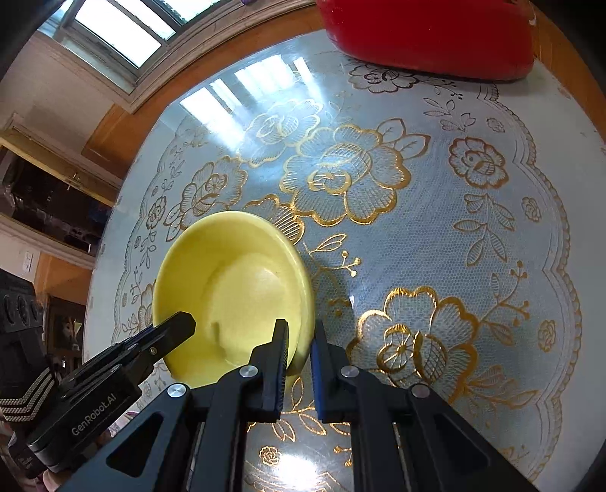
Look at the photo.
Query: Camera distance of the surface at x=322, y=105?
Options: 7.8 inches | 5.3 inches
Result: 7.8 inches
Query: The surface at x=396, y=81 or the surface at x=204, y=103, farther from camera?
Options: the surface at x=396, y=81 | the surface at x=204, y=103
Result: the surface at x=204, y=103
Query: Hey, which is nearer the camera, the surface at x=384, y=302 or the surface at x=176, y=106?
Options: the surface at x=176, y=106 | the surface at x=384, y=302
Result: the surface at x=384, y=302
Query: How far does the camera sit from the surface at x=255, y=80?
Options: 5.8 inches | 11.4 inches | 2.9 inches
Result: 11.4 inches
